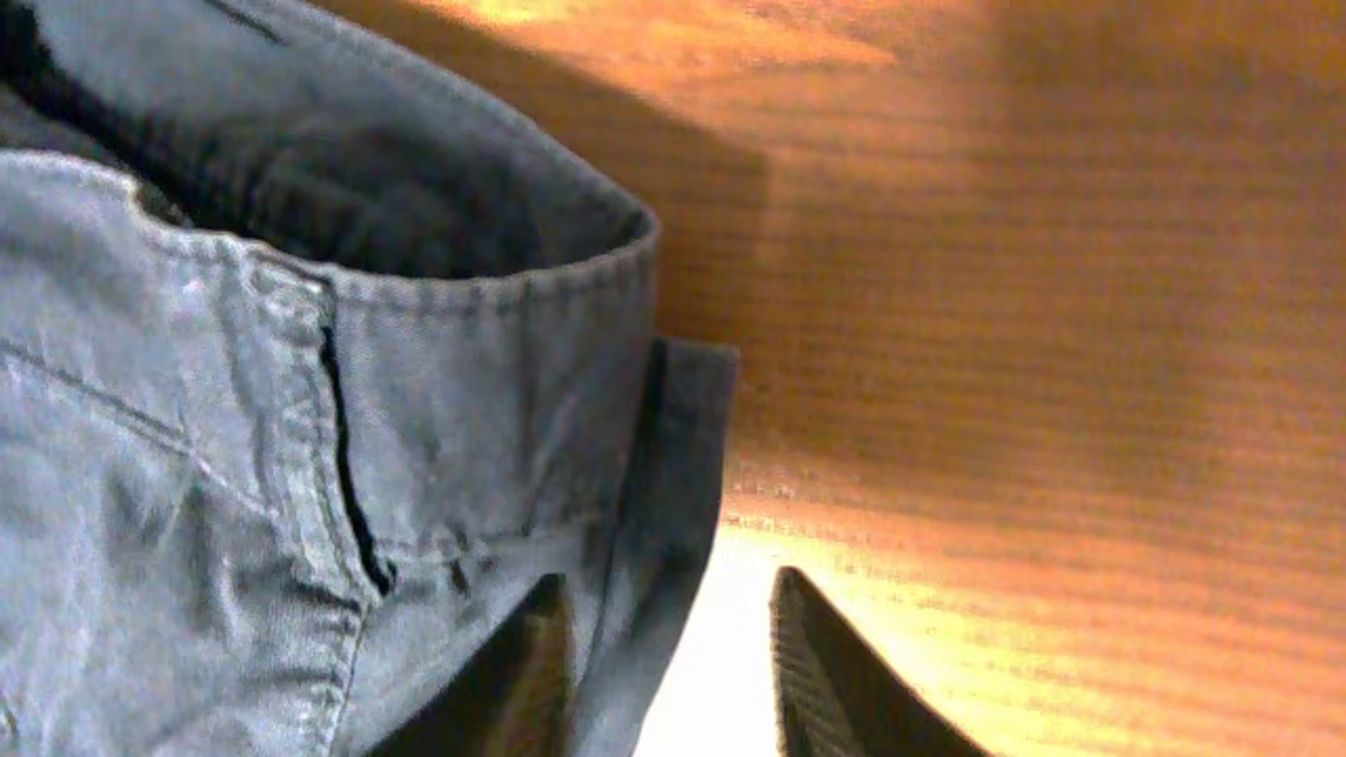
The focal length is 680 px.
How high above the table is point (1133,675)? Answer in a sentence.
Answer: Point (1133,675) is 0.0 centimetres above the table.
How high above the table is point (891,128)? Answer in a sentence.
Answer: Measured up from the table, point (891,128) is at 0.0 centimetres.
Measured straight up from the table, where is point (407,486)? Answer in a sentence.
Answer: Measured up from the table, point (407,486) is at 1.5 centimetres.
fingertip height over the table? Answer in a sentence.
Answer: The fingertips are 3.3 centimetres off the table.
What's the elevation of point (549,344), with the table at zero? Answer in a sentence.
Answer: Relative to the table, the height of point (549,344) is 1.8 centimetres.
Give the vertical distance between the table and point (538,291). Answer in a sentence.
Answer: Relative to the table, the height of point (538,291) is 2.0 centimetres.
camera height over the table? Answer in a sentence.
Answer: The lens's height over the table is 12.3 centimetres.
